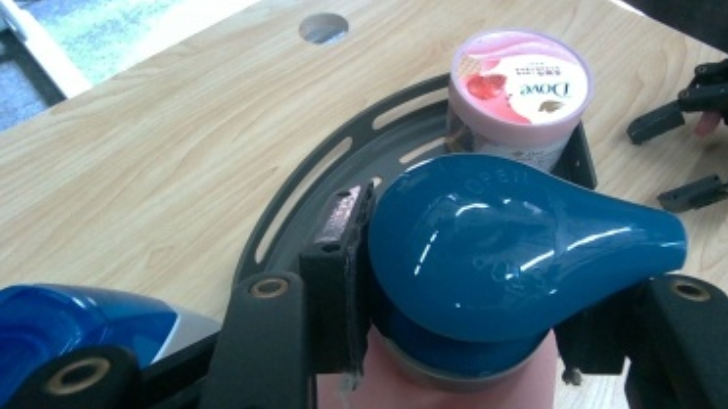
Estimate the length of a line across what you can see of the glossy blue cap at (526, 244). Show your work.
Real size ≈ 3.4 cm
Edges: (495, 341), (549, 175)
Size in pixels = √((549 − 495)² + (341 − 175)²) = 175 px
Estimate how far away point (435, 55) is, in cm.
40.4
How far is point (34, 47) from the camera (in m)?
1.258
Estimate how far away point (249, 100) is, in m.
0.368
